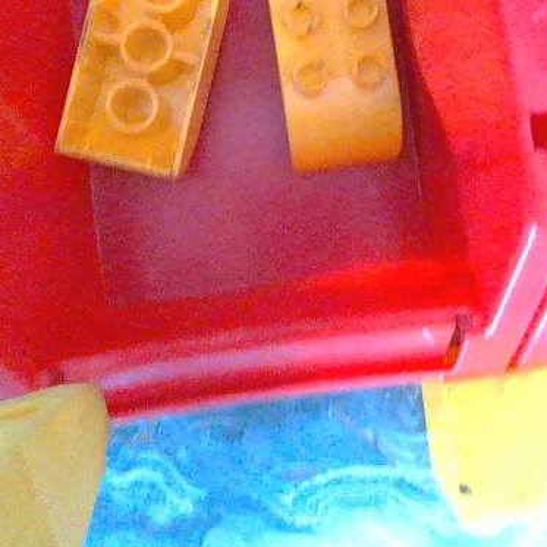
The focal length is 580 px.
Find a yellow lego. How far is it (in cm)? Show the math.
Pixel: (497, 442)
Endpoints: (492, 377), (510, 523)
Apparent size = √((510 - 492)² + (523 - 377)²) = 147 px
Real size ≈ 3.7 cm
Distance = focal length · real size / apparent size = 580 · 3.7 / 147 = 14.6 cm
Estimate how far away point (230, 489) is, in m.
0.17
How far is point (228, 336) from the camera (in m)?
0.13
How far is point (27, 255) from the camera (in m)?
0.13
